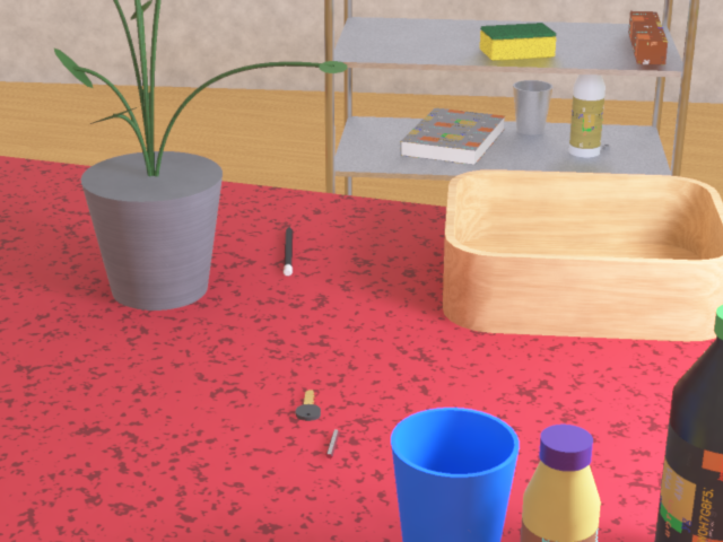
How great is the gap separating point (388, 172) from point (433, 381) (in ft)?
3.780

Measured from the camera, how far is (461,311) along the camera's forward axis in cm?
118.0

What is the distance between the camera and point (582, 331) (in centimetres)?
116.8

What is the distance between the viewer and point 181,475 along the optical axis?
0.971 metres

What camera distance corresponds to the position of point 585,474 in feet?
2.495

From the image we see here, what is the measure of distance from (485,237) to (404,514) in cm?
57.5

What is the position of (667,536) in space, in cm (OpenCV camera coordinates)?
(19.4, 16.9, 84.1)

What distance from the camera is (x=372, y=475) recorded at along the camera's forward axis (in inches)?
38.26

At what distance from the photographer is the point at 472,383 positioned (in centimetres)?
109.5

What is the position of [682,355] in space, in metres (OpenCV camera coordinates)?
(0.277, 0.072, 1.140)

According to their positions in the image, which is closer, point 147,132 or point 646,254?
point 147,132

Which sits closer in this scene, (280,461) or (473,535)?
(473,535)

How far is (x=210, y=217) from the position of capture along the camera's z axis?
1.198m

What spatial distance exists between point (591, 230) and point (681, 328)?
0.699 ft

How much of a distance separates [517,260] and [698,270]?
0.154 metres

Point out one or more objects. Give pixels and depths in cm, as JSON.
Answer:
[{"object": "bin", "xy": [588, 230], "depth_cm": 134.5}, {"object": "bottle", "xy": [562, 489], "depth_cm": 75.7}, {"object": "key", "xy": [308, 408], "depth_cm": 105.1}]

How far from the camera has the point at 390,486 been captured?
96.0 centimetres
